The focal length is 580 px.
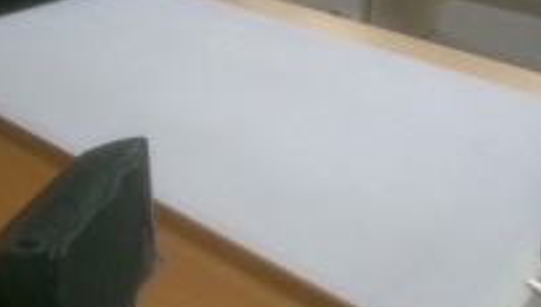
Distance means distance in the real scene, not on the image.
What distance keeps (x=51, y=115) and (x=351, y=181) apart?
22.4cm

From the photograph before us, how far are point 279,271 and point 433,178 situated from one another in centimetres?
14.0

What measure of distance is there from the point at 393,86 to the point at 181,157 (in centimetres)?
19.5

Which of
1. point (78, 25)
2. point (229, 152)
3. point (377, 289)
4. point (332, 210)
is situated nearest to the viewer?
point (377, 289)

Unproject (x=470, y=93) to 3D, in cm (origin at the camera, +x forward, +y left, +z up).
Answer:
(46.9, -16.6, 4.9)

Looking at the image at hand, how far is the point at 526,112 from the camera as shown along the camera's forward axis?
44.1 centimetres

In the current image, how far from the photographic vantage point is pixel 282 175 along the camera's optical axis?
368mm

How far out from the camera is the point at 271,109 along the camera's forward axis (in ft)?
1.446

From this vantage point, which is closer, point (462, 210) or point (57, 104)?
point (462, 210)

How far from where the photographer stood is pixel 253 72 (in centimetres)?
49.3

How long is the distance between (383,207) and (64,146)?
0.699ft

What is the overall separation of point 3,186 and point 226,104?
0.168 m

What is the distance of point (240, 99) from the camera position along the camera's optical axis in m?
0.454

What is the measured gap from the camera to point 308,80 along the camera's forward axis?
0.482m

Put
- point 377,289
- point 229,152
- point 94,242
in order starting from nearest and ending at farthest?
point 94,242
point 377,289
point 229,152

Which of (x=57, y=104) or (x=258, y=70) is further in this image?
(x=258, y=70)

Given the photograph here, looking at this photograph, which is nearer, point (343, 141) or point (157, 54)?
point (343, 141)

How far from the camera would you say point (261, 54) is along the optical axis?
0.525 meters

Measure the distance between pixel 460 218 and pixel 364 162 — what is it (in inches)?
2.93

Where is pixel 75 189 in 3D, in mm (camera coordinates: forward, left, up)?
(70, 23, -4)

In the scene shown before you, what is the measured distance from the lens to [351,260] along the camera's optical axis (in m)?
0.304

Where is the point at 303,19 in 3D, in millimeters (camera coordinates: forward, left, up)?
(650, -38, 152)

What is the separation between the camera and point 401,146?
1.304 ft
